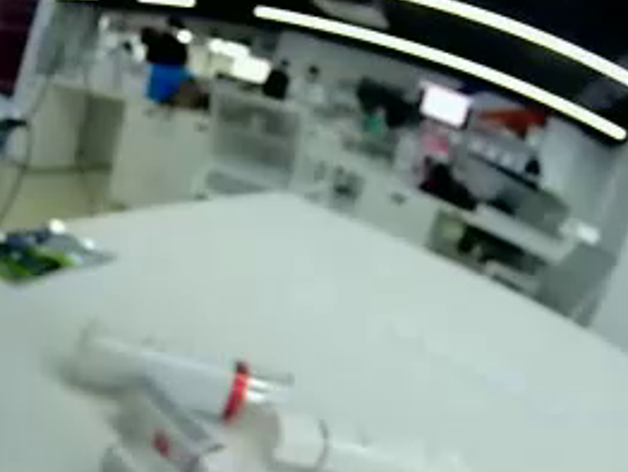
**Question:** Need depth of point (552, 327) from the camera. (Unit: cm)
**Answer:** 100.9 cm

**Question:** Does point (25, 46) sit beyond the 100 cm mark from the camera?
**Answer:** no

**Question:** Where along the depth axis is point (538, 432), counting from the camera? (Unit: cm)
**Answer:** 52.9 cm

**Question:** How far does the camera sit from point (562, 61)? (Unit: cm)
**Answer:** 456.8 cm

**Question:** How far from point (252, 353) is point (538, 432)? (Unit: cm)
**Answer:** 35.2 cm

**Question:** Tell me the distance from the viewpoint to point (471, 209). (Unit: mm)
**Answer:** 2662 mm

